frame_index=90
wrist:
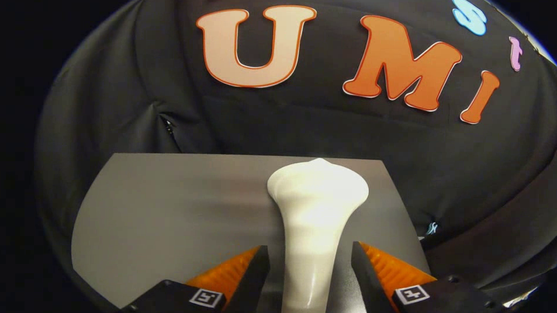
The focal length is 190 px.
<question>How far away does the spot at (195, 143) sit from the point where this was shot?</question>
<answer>801 millimeters.</answer>
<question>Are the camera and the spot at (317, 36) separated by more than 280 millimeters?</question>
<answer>Yes.</answer>
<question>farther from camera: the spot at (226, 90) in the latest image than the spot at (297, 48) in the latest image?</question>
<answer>Yes.</answer>
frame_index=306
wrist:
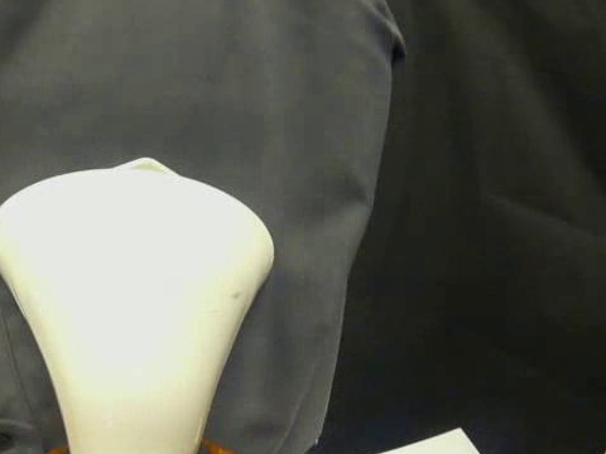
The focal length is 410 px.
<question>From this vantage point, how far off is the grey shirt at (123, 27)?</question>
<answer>149 millimeters.</answer>
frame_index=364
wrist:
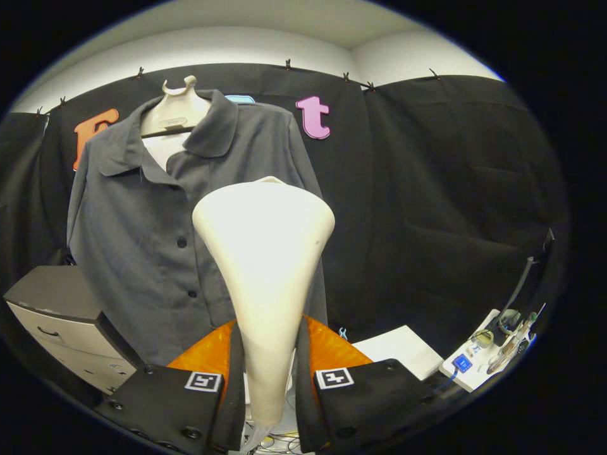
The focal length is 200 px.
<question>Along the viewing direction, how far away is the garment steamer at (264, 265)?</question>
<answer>125 millimeters.</answer>
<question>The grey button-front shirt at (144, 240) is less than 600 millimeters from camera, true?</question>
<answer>Yes.</answer>
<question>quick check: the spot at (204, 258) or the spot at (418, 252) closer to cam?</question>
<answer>The spot at (204, 258).</answer>
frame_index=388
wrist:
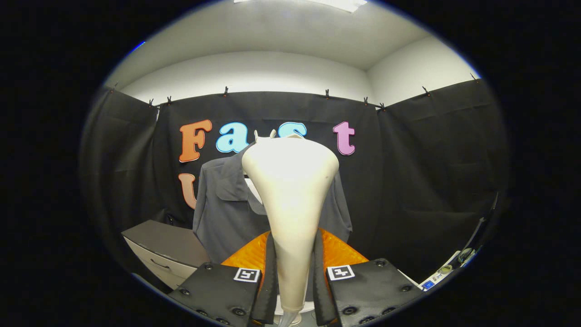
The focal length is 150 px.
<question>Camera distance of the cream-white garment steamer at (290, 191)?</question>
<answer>127 millimeters.</answer>
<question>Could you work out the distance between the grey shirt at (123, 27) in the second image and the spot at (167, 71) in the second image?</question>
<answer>32 millimeters.</answer>
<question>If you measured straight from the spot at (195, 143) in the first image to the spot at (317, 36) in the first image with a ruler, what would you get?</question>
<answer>689 millimeters.</answer>
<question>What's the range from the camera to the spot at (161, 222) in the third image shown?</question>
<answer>254 millimeters.</answer>
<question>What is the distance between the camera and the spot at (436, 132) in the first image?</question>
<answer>525 millimeters.</answer>
